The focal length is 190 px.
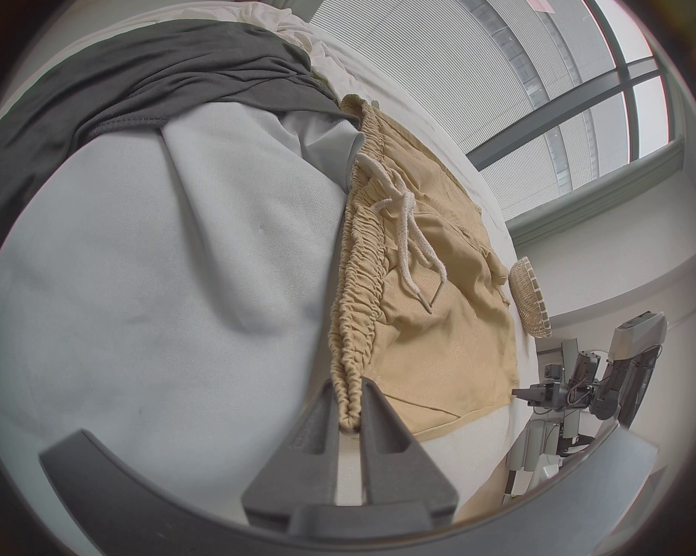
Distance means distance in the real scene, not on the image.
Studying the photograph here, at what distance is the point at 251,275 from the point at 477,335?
278 millimetres

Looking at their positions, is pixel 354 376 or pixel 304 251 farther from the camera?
pixel 304 251

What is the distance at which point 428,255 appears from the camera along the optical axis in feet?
0.497

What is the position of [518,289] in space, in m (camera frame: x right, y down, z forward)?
(0.498, 0.032, 0.453)

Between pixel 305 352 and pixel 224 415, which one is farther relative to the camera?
pixel 305 352

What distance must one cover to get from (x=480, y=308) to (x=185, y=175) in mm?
329

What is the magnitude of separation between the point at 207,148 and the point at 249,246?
0.054m

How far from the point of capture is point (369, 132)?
0.157 meters

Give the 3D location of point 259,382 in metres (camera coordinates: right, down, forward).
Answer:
(-0.039, 0.046, 0.073)

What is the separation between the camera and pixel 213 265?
0.235ft

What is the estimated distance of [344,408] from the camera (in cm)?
6.4

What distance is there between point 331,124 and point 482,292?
27.0cm

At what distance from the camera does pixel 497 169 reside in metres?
1.070

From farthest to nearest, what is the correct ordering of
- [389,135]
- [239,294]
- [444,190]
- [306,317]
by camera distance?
[444,190] > [389,135] > [306,317] > [239,294]

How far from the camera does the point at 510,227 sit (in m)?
1.367

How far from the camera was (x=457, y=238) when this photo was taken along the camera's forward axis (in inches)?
7.30

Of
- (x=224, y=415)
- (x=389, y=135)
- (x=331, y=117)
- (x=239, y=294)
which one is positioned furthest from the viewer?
(x=389, y=135)

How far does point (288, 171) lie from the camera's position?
0.103 m

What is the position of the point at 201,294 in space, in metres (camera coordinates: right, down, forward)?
(-0.061, 0.007, 0.068)

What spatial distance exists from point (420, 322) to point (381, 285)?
4.5cm

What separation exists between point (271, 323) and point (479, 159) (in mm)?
1603

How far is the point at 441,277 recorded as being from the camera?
6.47 inches

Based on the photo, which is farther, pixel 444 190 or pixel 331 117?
pixel 444 190
